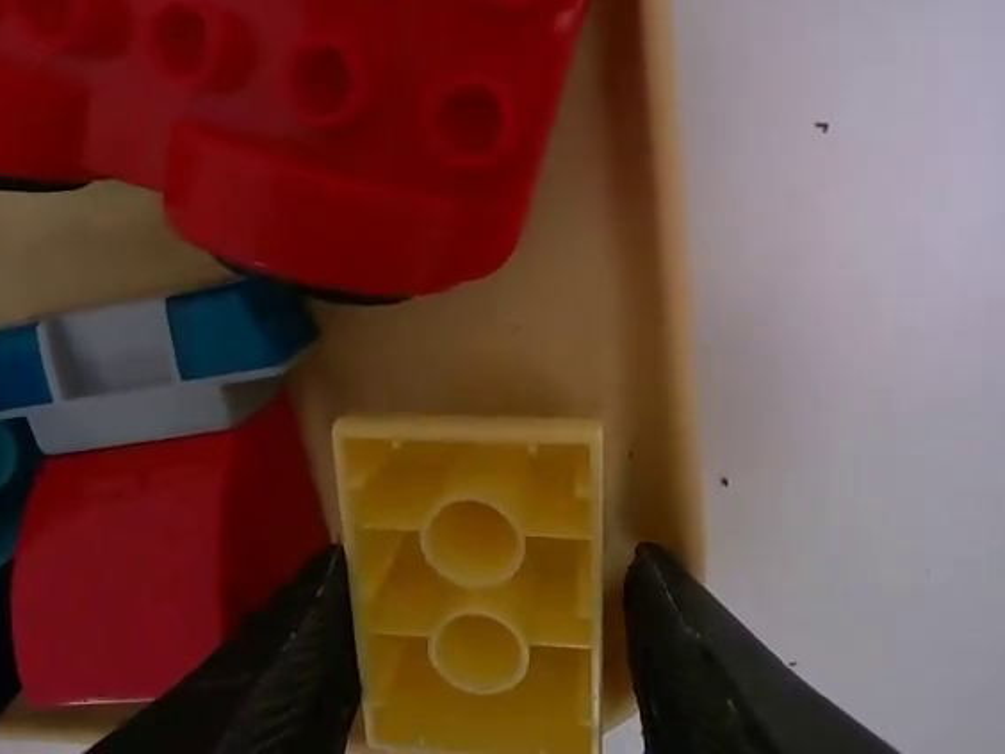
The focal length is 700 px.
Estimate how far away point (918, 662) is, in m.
0.107
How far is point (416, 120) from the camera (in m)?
0.072
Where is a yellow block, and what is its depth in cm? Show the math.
Location: (562, 567)
Opposite edges: (351, 585), (601, 585)
Size in the image = 601 - 351 = 250 px
Physical size ≈ 3.1 cm
Depth = focal length · physical size / size in the image = 700 · 3.1 / 250 = 8.7 cm
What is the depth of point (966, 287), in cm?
9.2
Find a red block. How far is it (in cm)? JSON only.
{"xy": [122, 560], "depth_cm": 8.8}
